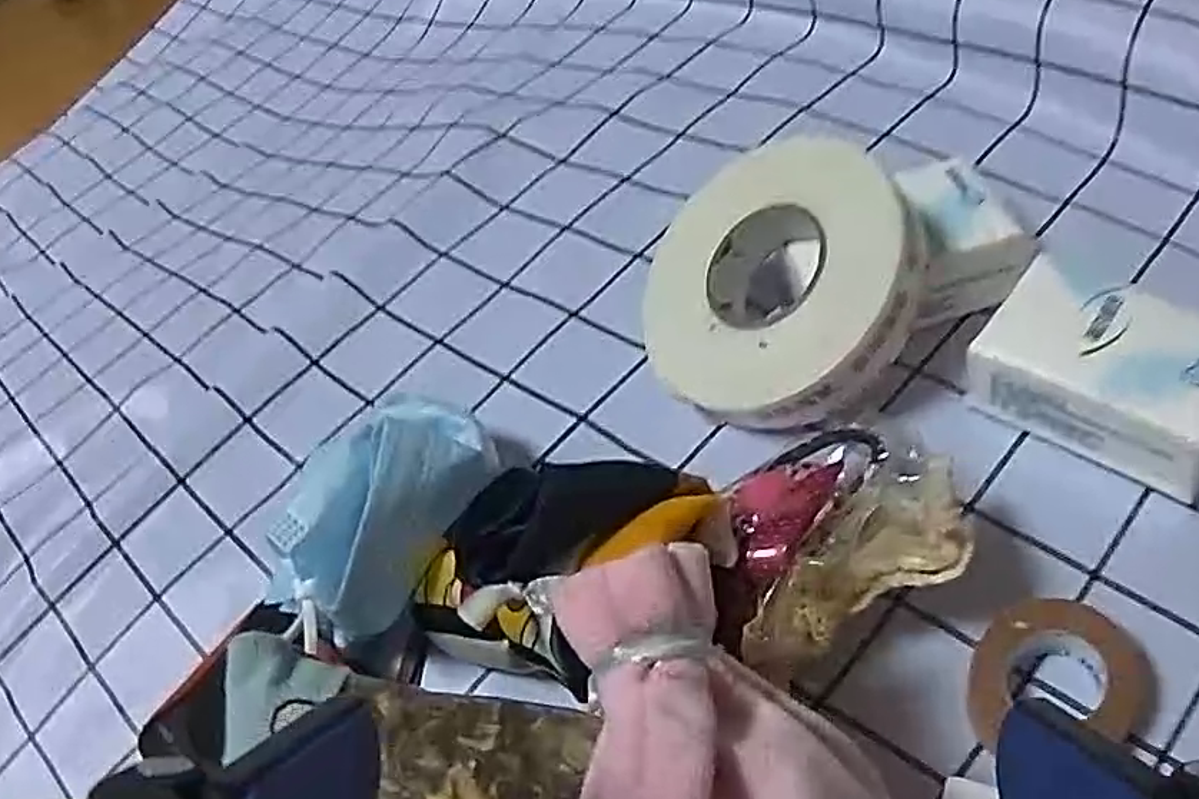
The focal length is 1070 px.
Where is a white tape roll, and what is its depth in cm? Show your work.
Pixel: (784, 284)
Opposite edges: (671, 390), (893, 188)
Apparent span = √((893 − 671)² + (390 − 188)²) = 300 px
Real span ≈ 8.8 cm
Depth = focal length × real span ÷ apparent span = 1070 × 8.8 ÷ 300 = 31.4 cm
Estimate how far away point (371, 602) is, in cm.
27.0
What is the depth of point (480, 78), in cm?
52.5
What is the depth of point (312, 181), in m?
0.511
